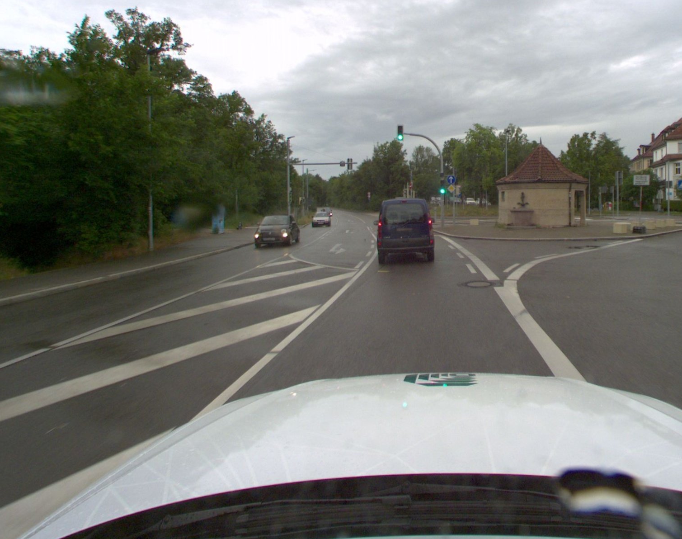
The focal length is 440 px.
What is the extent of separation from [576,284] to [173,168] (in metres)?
16.2

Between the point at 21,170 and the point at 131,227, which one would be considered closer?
the point at 21,170

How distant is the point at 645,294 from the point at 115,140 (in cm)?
1615

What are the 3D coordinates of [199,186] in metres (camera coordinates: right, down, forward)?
(-11.72, -7.27, 40.90)

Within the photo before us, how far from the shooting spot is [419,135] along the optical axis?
2773cm

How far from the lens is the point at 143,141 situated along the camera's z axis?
17.1 meters

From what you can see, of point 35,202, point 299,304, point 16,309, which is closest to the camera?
point 299,304

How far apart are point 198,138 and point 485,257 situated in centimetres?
3310

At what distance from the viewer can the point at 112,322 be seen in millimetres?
7460

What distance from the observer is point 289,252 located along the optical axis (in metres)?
17.5

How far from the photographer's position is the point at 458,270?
33.9ft

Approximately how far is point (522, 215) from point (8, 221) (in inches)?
858

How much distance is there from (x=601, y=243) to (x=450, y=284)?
1055cm

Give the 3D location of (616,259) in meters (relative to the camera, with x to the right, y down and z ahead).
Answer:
(7.73, -0.17, 11.08)

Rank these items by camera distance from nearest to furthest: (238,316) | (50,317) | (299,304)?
(238,316)
(299,304)
(50,317)

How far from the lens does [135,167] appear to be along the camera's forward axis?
17.1m

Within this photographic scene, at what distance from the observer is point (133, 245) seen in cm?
1923

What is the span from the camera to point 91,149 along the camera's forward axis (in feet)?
52.9

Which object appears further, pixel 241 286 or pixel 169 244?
pixel 169 244

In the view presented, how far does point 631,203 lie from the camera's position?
62.7m

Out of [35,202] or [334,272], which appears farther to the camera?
[35,202]

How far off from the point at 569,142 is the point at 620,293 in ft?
166

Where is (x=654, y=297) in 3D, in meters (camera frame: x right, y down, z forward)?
(5.33, 0.54, 6.68)
